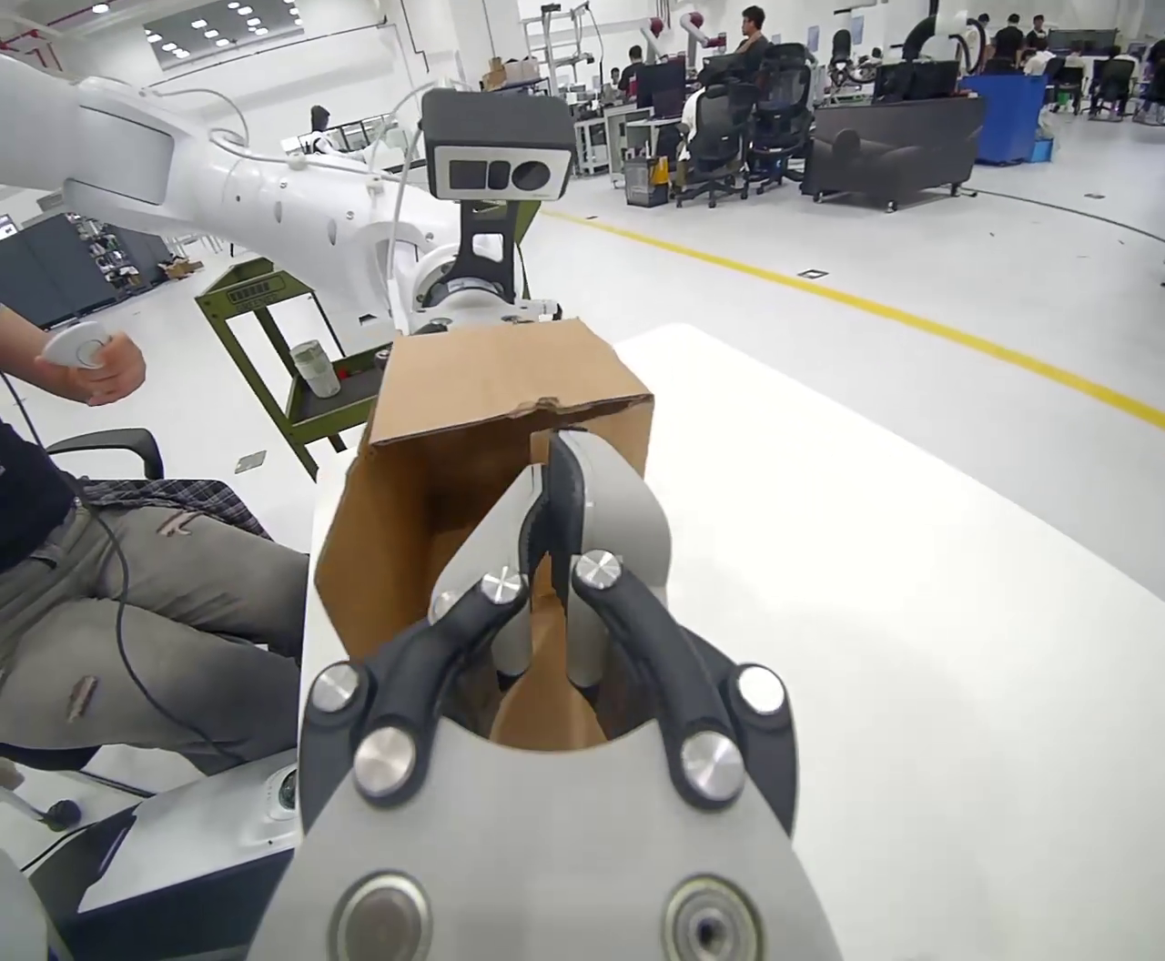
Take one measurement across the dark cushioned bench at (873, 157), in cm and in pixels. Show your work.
Physical size ~ 131.3 cm
Opposite edges: (806, 162), (977, 150)
Size in the image = sqrt((977 - 806)**2 + (162 - 150)**2) = 171 px
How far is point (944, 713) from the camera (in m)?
0.244
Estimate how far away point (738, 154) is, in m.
3.746
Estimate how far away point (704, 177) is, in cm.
391.1
